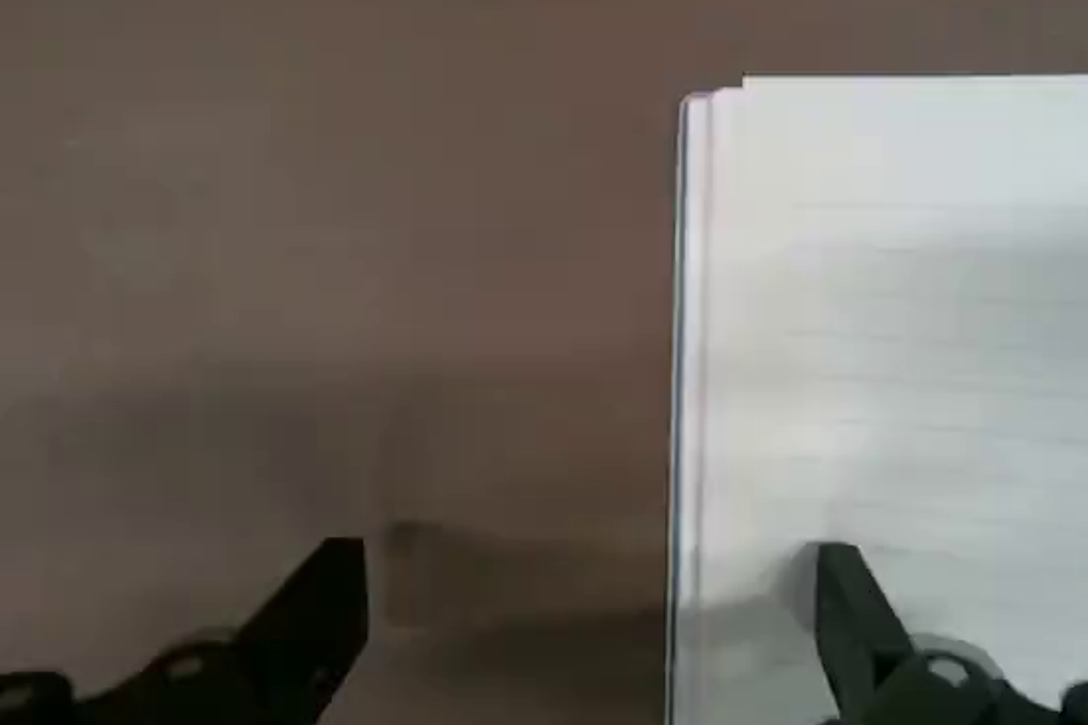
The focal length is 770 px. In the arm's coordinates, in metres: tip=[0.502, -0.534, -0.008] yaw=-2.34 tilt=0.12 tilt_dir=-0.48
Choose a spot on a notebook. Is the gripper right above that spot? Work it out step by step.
Notebook: pixel (972, 297)
Spot straight below the gripper: (594, 551)
Error right in the image ~ 0.070 m
Error up in the image ~ 0.053 m
Image right, in the arm's axes = (cos(yaw), sin(yaw)) = (cos(-2.34), sin(-2.34)) = (-0.696, -0.718)
Image up, in the arm's axes = (-sin(yaw), cos(yaw)) = (0.718, -0.696)
Move = error right * image right + error up * image up = 0.070 * (-0.696, -0.718) + 0.053 * (0.718, -0.696) = (-0.011, -0.087) m
Goal = tip + move = (0.502, -0.534) + (-0.011, -0.087) = (0.491, -0.621) m
Distance to move = sqrt((-0.011)**2 + (-0.087)**2) = 0.088 m
Lined up (within 0.02 m)? 0.088 >= 0.02, so no
